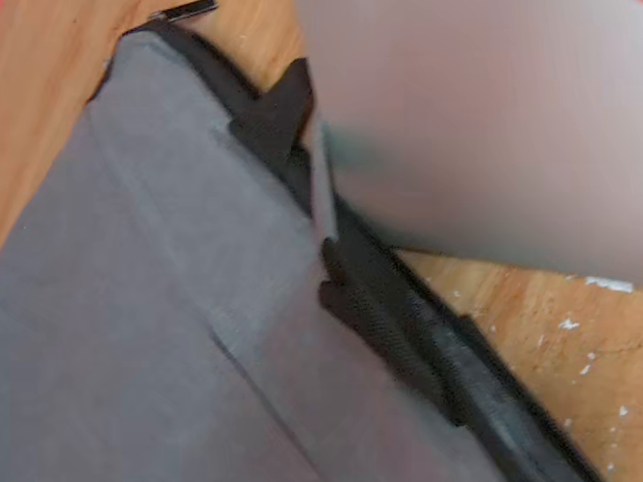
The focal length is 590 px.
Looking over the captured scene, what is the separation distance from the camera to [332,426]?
250 mm

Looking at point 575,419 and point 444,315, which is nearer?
point 575,419

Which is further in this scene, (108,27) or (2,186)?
(2,186)

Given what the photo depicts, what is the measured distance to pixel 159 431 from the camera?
31.6cm

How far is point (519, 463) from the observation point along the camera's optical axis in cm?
19.8

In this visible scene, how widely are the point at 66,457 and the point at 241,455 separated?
0.124 metres

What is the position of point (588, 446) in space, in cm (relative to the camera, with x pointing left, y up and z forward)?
(-10.0, -7.4, 20.7)

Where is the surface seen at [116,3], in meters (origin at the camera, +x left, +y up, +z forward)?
(0.118, 0.139, 0.438)

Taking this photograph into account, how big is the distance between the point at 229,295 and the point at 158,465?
86 millimetres

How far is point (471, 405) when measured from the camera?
21.2 cm

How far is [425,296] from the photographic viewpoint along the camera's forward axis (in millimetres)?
246

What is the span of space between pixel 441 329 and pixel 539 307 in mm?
41

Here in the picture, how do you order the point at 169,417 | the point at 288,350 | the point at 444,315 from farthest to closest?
the point at 169,417 → the point at 288,350 → the point at 444,315

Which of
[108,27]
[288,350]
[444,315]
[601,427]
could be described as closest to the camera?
[601,427]

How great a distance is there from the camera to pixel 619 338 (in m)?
0.202

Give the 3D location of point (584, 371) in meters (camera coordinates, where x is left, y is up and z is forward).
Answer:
(-0.100, -0.048, 0.211)

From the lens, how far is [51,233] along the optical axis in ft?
1.296

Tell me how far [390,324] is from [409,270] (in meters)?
0.029

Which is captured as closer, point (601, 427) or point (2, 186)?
point (601, 427)

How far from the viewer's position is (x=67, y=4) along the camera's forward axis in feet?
1.552

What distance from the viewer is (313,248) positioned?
0.876ft

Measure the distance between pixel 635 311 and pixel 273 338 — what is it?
0.154m

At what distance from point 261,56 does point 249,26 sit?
21 mm
